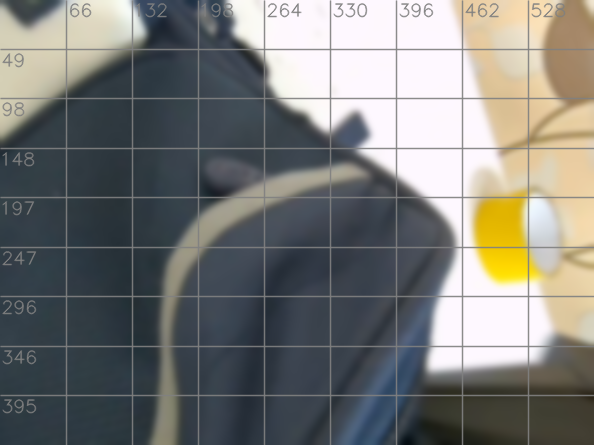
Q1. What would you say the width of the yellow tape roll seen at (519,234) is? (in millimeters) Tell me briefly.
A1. The yellow tape roll seen at (519,234) is approximately 91 mm in width.

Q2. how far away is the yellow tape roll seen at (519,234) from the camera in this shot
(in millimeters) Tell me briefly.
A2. The distance between the lens and the yellow tape roll seen at (519,234) is 479 mm.

